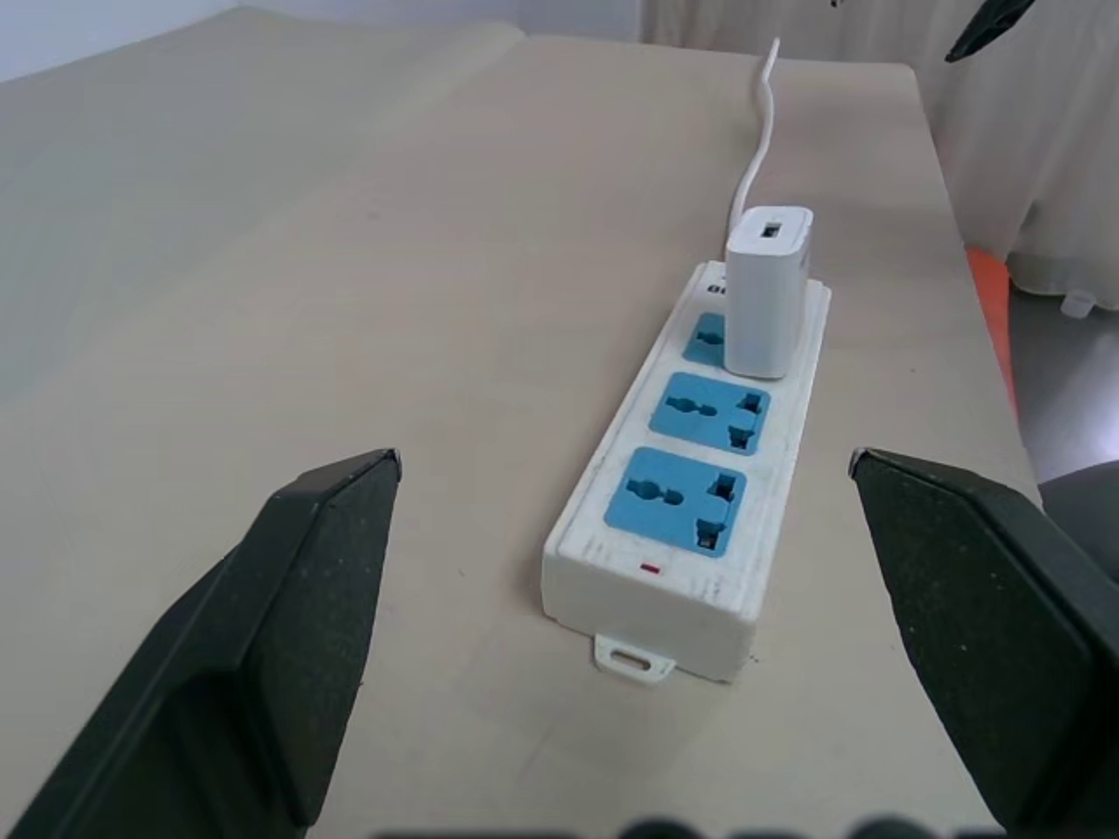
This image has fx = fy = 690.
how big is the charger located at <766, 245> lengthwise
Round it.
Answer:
Looks like 6 cm.
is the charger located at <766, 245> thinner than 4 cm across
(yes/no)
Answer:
Yes.
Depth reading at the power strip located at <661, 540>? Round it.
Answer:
Looks like 18 cm.
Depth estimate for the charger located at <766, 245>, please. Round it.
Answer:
The charger located at <766, 245> sits about 21 cm away.
